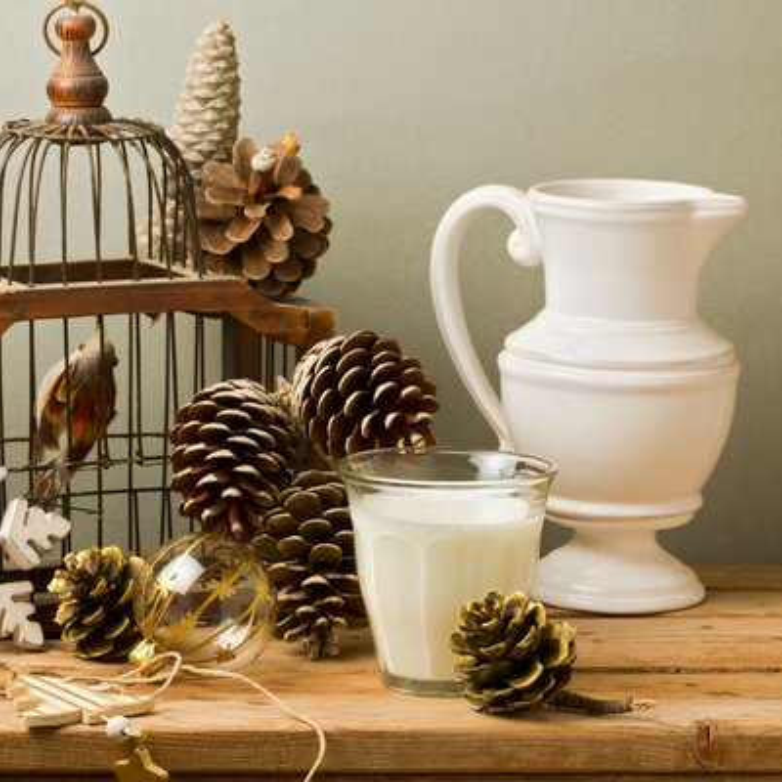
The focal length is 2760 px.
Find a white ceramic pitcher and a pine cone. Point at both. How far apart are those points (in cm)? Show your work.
White ceramic pitcher: pixel (607, 372), depth ~ 118.3 cm
Pine cone: pixel (200, 124), depth ~ 124.6 cm
Offset in the image plane ~ 20.9 cm
Depth offset = 124.6 - 118.3 = 6.3 cm
Straight-line distance = sqrt(offset in the image plane**2 + depth offset**2) = sqrt(20.9**2 + 6.3**2) = 21.8 cm
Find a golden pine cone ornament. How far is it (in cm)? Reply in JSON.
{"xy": [521, 659], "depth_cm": 105.4}
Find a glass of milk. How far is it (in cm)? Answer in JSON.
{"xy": [438, 548], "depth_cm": 106.6}
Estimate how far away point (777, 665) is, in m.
1.129
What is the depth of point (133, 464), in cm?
131.6
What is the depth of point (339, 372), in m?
1.137
